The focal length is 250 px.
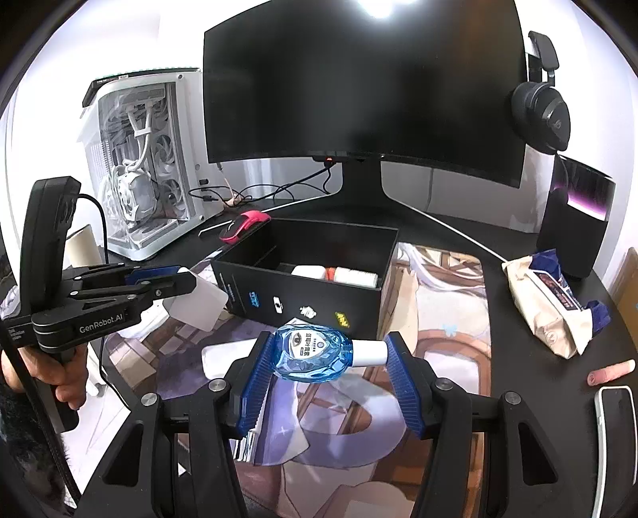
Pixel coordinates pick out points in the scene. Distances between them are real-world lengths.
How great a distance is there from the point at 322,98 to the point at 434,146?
0.616 feet

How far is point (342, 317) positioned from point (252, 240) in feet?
0.517

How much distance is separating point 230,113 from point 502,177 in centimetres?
49.6

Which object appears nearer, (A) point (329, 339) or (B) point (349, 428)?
(A) point (329, 339)

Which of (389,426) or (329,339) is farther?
(389,426)

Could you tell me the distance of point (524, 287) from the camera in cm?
23.6

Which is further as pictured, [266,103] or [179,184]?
[179,184]

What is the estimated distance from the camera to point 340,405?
17.4 centimetres

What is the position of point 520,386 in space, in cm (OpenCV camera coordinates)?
(17.8, 10.2, 15.9)

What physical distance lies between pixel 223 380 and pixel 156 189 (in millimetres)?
671

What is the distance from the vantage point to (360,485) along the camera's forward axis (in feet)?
0.385

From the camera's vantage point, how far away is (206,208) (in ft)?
1.761

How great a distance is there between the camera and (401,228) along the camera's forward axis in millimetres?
436

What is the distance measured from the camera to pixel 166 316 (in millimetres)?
269

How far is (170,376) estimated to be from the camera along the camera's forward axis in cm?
19.3

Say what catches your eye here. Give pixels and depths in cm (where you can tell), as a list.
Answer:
- white PC case [148, 167]
- blue eye-drop bottle [313, 353]: 10.8 cm
- black speaker [574, 223]
- wipes pack [550, 307]
- box [303, 295]: 20.7 cm
- phone [616, 426]

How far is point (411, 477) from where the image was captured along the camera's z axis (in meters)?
0.117

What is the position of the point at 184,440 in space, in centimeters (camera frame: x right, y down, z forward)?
(-11.6, 13.0, 13.7)
